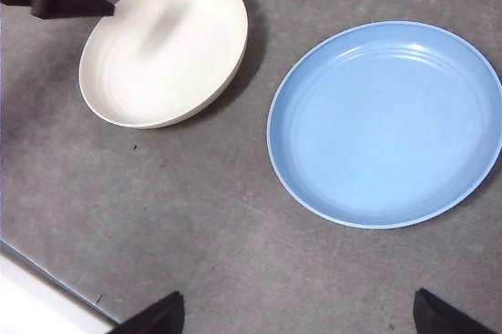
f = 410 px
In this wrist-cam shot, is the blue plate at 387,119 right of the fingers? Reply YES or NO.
YES
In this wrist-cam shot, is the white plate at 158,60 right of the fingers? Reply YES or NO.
NO
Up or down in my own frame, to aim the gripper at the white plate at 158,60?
Shift up.
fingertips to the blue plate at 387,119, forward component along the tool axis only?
27.0 centimetres ahead.
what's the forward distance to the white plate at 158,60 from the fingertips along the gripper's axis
Close to 38.9 centimetres.
